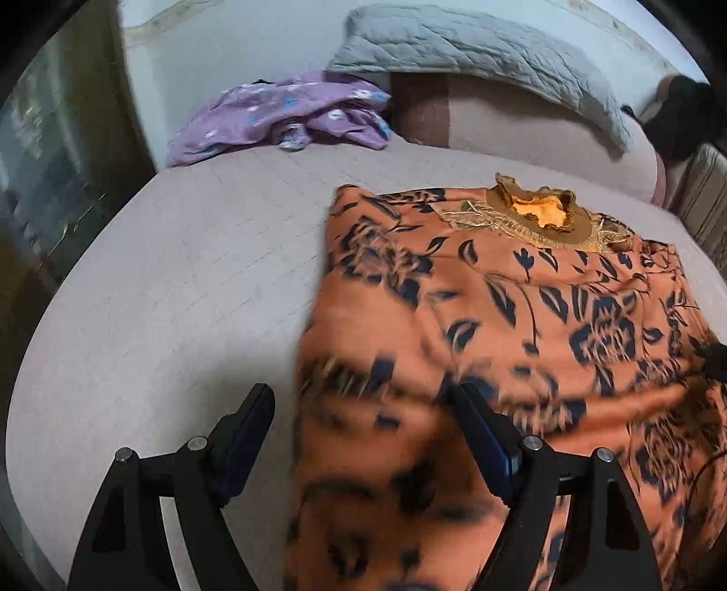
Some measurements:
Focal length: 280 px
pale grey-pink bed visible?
yes

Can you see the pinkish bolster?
yes

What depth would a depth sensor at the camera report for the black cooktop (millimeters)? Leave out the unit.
not in view

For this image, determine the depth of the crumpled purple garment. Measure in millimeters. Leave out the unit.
363

